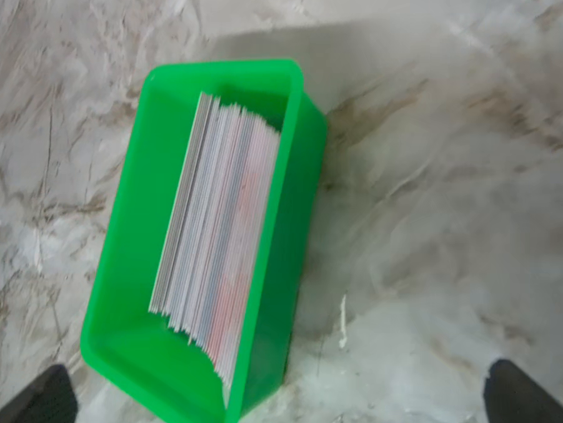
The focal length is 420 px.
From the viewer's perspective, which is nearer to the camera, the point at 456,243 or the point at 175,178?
the point at 456,243

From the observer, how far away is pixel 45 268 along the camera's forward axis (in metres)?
0.309

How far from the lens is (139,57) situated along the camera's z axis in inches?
10.98

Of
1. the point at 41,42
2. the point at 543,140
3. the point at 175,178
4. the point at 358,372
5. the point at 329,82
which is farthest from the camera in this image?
the point at 41,42

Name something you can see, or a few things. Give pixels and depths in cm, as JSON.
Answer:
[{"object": "credit cards", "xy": [222, 228], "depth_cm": 16.4}, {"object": "green tray", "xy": [112, 268], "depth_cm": 20.4}]

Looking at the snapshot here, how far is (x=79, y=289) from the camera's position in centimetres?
28.2

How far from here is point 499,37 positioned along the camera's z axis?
14.8 cm

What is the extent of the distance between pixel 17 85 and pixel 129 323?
0.969 feet

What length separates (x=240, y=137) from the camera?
164mm

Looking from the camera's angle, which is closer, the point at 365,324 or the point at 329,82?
the point at 365,324

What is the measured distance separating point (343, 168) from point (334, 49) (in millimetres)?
54

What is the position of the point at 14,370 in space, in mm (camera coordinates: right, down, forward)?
(-187, 101, 313)

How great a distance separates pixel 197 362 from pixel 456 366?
0.364 ft

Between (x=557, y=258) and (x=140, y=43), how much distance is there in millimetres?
266

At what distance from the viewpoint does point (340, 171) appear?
180mm

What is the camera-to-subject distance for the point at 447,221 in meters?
0.154

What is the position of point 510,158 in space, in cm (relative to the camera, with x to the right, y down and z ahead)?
(7.9, -1.8, 14.4)

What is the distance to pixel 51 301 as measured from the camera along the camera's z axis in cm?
29.9
